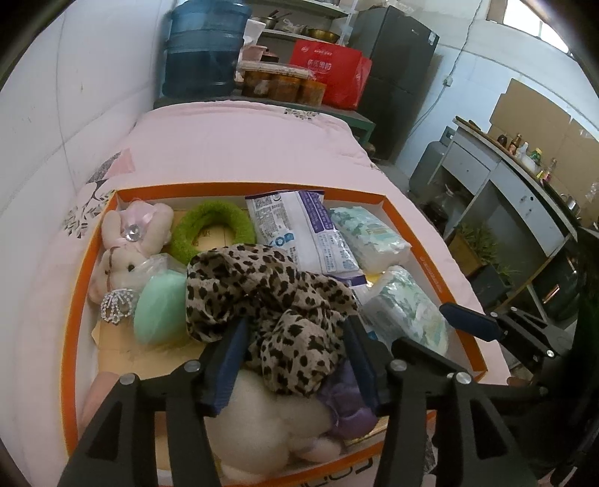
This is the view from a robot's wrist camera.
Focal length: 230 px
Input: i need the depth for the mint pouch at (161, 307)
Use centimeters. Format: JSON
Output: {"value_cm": 10}
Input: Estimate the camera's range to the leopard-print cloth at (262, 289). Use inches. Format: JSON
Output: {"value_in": 4}
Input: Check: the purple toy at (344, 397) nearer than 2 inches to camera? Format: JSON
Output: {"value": false}
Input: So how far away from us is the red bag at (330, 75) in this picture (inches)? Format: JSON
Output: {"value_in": 27}
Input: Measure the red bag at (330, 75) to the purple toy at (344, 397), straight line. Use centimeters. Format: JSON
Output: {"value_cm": 100}
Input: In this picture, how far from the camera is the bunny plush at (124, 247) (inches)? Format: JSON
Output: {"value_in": 5}
